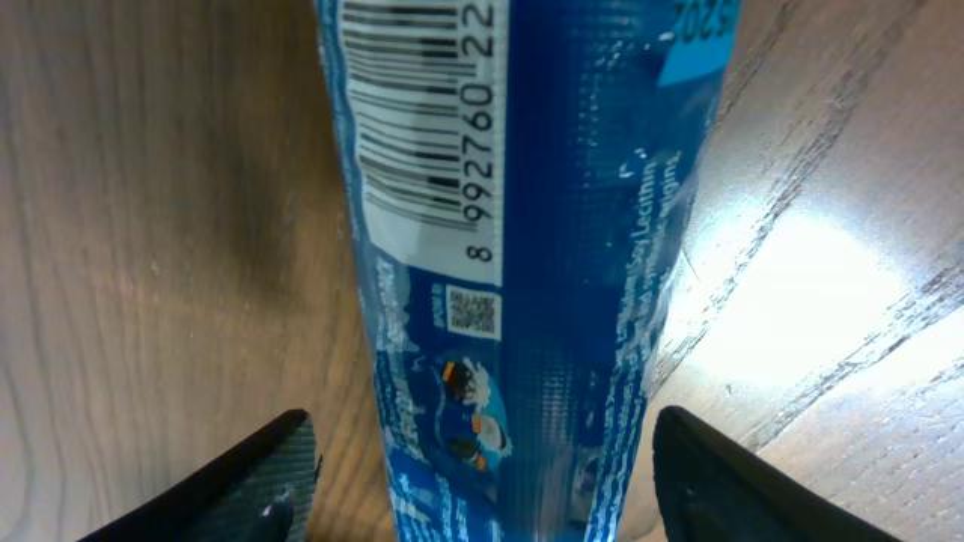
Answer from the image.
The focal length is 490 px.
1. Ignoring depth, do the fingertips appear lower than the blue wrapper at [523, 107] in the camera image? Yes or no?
yes
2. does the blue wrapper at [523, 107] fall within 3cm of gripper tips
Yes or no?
no
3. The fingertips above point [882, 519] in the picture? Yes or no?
yes
